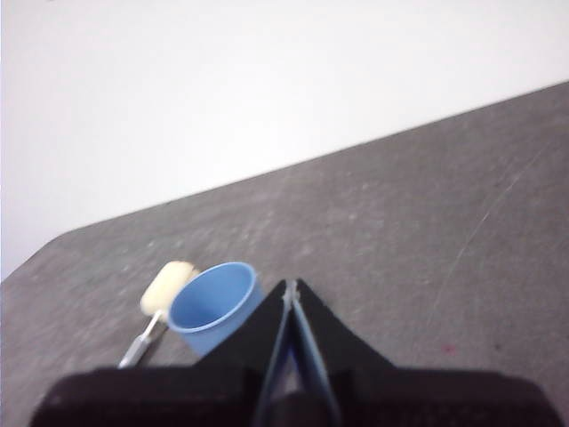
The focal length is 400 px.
Please report the left/right offset of the brush from the gripper. Give it in cm.
left 16.9
By how much should the gripper move forward to bring its tips level with the cup? Give it in cm. Number only.
20.6
The cup, relative to the gripper: left side or right side?
left
how far forward must the claw go to be level with the brush
Give it in cm. Number only.
33.4
wrist cam: the cup above or below the jaws' center line, how far
Give it in cm.
down 14.9
